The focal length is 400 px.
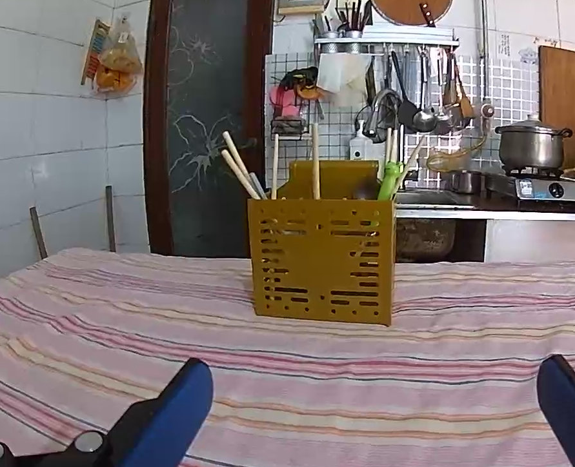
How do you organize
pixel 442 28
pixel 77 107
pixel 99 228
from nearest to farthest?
pixel 442 28, pixel 77 107, pixel 99 228

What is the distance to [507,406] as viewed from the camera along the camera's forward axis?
0.756 feet

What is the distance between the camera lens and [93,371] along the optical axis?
1.032ft

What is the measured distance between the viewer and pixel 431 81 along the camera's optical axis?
4.843 ft

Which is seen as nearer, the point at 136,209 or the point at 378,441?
the point at 378,441

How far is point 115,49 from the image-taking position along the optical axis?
1.626 meters

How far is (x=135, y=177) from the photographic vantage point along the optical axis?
189.4 centimetres

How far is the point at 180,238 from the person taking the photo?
76.04 inches

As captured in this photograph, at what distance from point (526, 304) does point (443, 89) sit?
52.17 inches

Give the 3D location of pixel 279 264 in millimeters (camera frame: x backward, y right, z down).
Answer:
(-421, -9, 32)

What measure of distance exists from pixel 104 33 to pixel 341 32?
119.6 centimetres

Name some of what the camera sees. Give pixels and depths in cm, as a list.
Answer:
- green frog-handled fork [388, 179]: 42.8 cm
- pot [528, 147]: 113.1 cm
- striped tablecloth [371, 437]: 22.7 cm
- yellow slotted utensil holder [322, 258]: 40.4 cm

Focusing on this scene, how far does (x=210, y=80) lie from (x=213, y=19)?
0.997ft

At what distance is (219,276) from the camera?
0.555m

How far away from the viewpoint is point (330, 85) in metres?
1.446

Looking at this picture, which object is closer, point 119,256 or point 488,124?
point 119,256

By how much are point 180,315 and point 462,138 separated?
4.775 ft

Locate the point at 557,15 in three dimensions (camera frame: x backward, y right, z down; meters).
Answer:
(-1.319, 1.177, -1.041)
